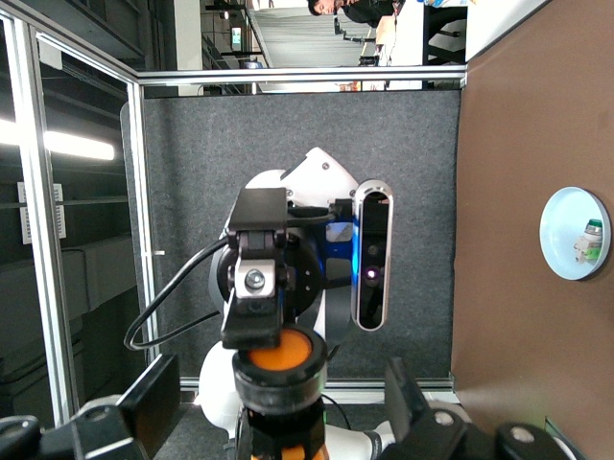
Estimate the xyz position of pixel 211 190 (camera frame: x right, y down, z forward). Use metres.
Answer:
(-0.386, -0.164, 1.463)

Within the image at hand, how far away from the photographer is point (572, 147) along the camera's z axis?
750 mm

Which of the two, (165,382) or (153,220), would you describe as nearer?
(165,382)

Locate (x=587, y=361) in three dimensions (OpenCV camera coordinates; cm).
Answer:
(53.9, 25.2, 71.2)

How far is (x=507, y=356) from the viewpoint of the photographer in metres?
1.02

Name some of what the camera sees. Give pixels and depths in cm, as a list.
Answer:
- orange switch (280, 352): 15.2 cm

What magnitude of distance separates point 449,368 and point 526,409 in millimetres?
589

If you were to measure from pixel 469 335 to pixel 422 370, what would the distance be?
1.060 ft

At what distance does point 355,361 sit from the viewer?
1.53m

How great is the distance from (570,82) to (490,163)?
36.8 centimetres

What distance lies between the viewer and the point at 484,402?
1160 millimetres

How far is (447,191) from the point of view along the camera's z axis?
4.595 feet

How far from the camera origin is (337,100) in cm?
137.9

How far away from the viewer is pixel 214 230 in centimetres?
148.9

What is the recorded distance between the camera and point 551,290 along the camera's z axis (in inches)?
32.50

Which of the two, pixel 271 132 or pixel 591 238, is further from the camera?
pixel 271 132

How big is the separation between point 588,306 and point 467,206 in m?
0.62

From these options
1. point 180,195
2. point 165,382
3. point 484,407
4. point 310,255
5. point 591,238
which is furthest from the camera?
point 180,195
